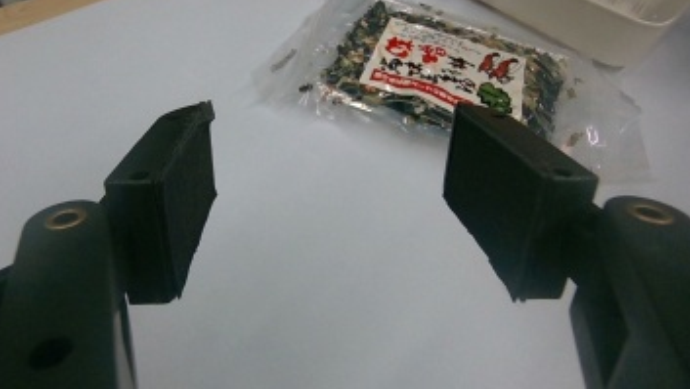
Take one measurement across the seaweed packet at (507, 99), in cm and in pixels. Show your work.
Real span ≈ 28.0 cm
Edges: (294, 33), (640, 140)
Apparent span = √((640 − 294)² + (140 − 33)²) = 362 px
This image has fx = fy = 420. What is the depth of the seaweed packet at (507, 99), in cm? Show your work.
Depth = focal length × real span ÷ apparent span = 420 × 28.0 ÷ 362 = 32.5 cm
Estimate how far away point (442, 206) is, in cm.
27.0
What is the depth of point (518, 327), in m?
0.22
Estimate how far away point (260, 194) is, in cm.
26.5
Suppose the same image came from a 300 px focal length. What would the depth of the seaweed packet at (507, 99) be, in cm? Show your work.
Depth = focal length × real span ÷ apparent span = 300 × 28.0 ÷ 362 = 23.2 cm
